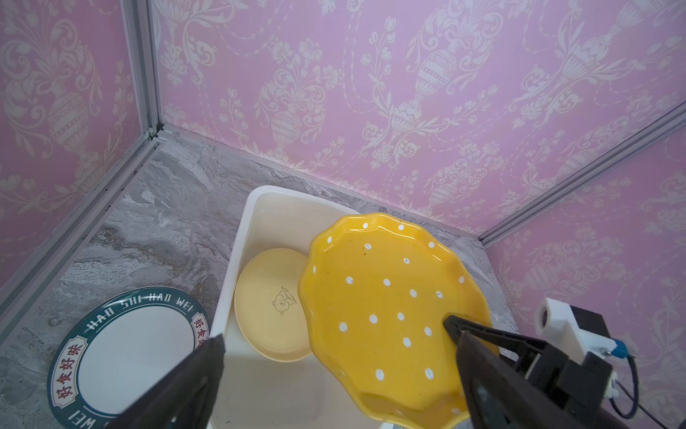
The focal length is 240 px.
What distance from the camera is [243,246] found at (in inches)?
13.44

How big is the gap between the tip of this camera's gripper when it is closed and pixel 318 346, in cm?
11.4

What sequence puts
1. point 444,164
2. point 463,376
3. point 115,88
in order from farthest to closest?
point 444,164, point 115,88, point 463,376

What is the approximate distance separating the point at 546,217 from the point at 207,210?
3.464 ft

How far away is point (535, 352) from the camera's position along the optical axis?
0.643 ft

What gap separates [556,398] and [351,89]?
59.4 centimetres

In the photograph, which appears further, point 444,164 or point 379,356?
point 444,164

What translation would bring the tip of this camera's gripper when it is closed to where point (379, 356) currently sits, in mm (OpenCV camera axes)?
(34, 64, 109)

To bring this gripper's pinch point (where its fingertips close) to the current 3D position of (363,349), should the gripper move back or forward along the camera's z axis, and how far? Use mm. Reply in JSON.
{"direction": "forward", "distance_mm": 110}

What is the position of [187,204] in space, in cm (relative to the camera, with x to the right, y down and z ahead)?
(-33.5, -1.2, 52.7)

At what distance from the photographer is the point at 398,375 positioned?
198 mm

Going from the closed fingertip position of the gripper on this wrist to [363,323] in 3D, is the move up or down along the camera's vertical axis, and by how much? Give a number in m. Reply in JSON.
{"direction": "down", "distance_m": 0.045}

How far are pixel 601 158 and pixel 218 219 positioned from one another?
1.081 meters

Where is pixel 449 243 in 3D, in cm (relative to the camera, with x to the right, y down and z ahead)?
(39.7, 11.1, 87.2)

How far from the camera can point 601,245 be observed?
27.08 inches

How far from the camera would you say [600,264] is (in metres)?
0.682

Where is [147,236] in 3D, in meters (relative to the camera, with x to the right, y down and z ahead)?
(-0.368, 0.046, 0.458)

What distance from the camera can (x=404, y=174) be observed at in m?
0.773

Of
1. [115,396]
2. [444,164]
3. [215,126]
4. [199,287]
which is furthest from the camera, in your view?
[444,164]

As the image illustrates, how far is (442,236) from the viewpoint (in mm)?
877

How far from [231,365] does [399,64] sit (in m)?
0.654

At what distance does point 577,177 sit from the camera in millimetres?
764

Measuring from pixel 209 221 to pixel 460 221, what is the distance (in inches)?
34.13

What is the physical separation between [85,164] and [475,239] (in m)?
1.160

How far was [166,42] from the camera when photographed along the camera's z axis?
52.0 cm

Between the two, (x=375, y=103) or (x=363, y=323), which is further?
(x=375, y=103)
